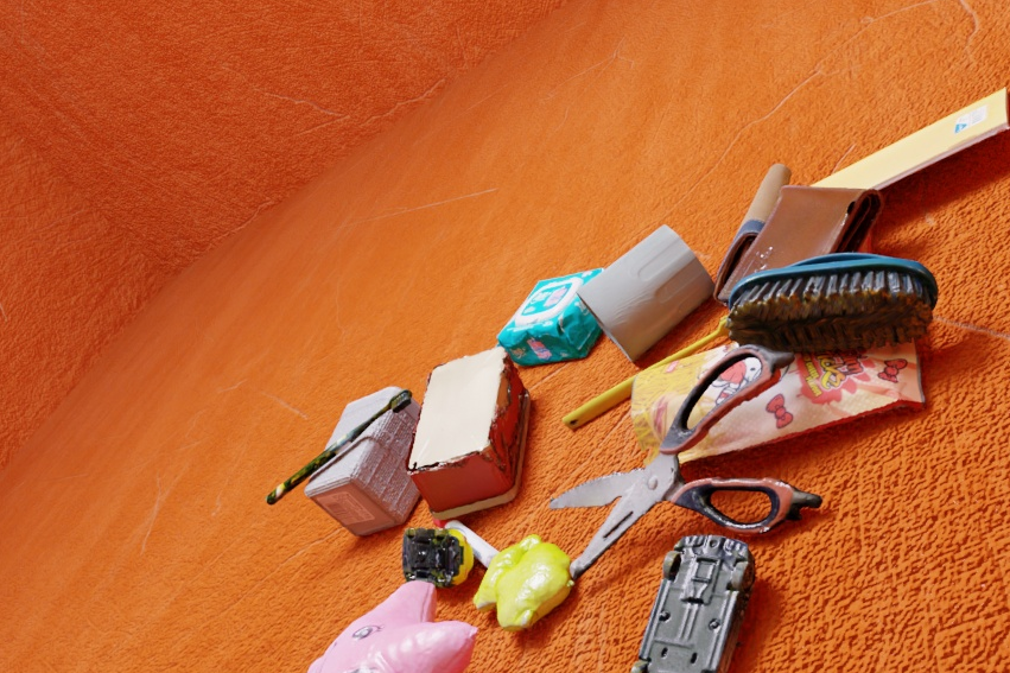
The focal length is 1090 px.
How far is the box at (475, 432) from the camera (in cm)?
99.7
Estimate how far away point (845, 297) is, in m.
0.72
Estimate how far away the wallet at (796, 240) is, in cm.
86.0
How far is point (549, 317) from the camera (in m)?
1.10
